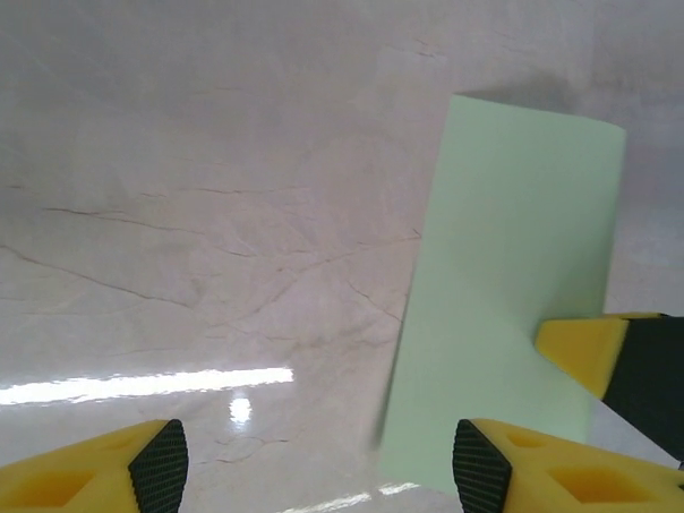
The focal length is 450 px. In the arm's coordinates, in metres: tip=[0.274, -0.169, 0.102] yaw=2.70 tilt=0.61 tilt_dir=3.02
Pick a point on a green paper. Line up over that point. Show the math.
Green paper: pixel (519, 232)
Going straight down, the gripper lands at: (185, 317)
Error right in the image ≈ 0.166 m
Error up in the image ≈ 0.018 m
Image right, in the arm's axes = (cos(yaw), sin(yaw)) = (cos(2.70), sin(2.70)) = (-0.904, 0.427)
Image up, in the arm's axes = (-sin(yaw), cos(yaw)) = (-0.427, -0.904)
Move = error right × image right + error up × image up = 0.166 × (-0.904, 0.427) + 0.018 × (-0.427, -0.904) = (-0.158, 0.055) m
Target = tip + move = (0.274, -0.169) + (-0.158, 0.055) = (0.116, -0.114) m
Length of the move = √((-0.158)² + 0.055²) = 0.167 m
Lined up to begin with (within 0.02 m)? 0.167 ≥ 0.02, so no
